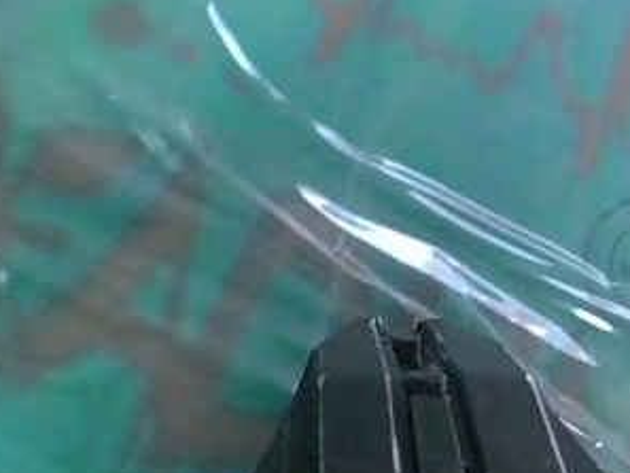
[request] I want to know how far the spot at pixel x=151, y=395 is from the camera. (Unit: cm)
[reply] 9.8cm
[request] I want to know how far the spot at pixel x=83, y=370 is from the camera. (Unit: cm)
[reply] 9.8cm
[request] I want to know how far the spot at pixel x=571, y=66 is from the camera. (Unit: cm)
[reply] 12.7cm
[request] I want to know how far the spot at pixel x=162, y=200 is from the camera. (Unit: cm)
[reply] 10.9cm
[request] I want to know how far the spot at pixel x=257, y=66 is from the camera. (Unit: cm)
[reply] 12.0cm
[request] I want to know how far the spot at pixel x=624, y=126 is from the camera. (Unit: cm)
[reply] 12.4cm
